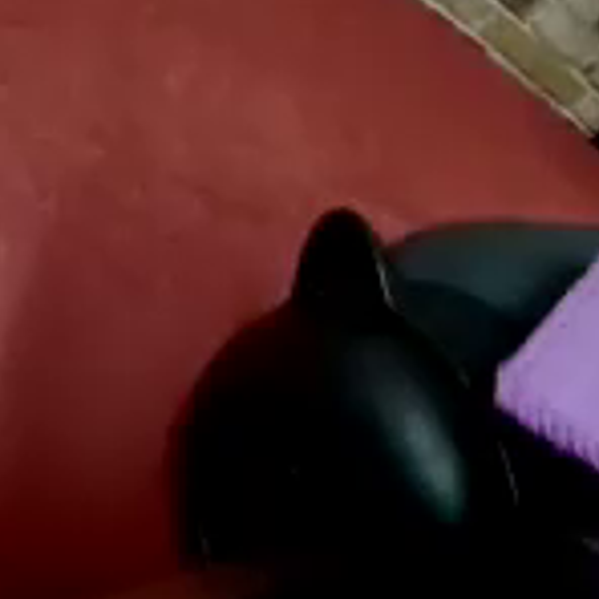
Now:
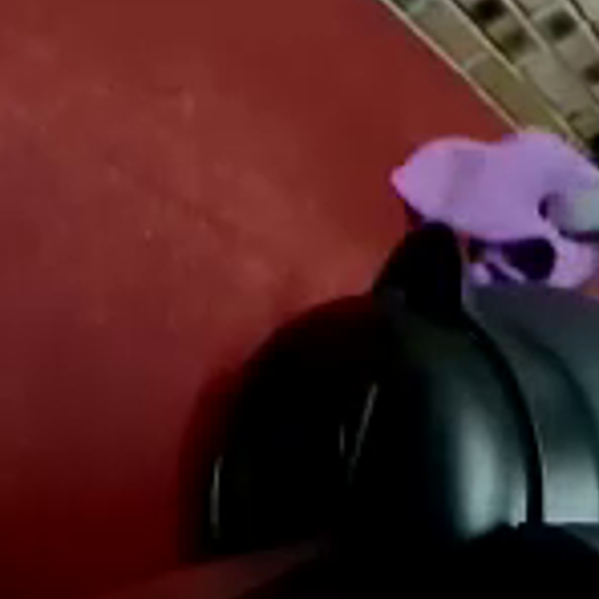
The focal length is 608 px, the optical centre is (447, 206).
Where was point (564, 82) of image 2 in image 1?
[578, 36]
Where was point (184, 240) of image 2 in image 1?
[173, 210]
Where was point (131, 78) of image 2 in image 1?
[115, 60]
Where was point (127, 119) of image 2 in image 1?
[112, 99]
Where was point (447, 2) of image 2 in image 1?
out of view
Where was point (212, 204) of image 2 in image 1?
[201, 174]
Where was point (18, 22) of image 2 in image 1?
[0, 17]
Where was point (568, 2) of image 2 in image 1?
out of view
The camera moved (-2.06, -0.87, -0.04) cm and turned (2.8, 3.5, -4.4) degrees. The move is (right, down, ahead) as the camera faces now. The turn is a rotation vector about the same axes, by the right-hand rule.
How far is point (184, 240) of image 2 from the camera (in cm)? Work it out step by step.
Match in image 1: (173, 210)
Lens distortion: too large to triangulate
Depth by eye ≈ 21.1 cm
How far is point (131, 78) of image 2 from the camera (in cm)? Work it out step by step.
Match in image 1: (115, 60)
Lens distortion: too large to triangulate
Depth by eye ≈ 22.4 cm
